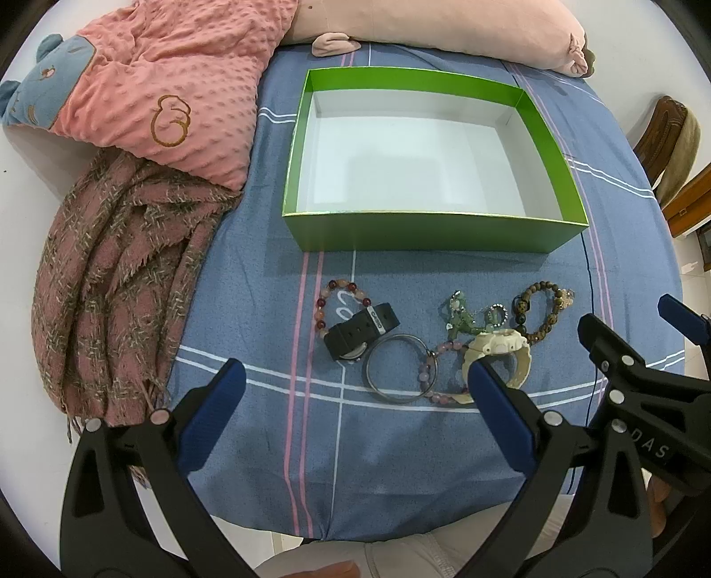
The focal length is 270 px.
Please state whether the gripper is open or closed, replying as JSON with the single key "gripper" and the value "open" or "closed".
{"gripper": "open"}

Estimate how far from the lens pixel (258, 202) is. No need to be exact.
About 0.28 m

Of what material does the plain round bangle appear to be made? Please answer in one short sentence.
The bangle appears to be made of silver-coloured metal.

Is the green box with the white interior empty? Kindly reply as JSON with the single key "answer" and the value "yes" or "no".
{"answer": "yes"}

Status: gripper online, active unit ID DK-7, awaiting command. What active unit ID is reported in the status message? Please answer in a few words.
Unit ID DK-7

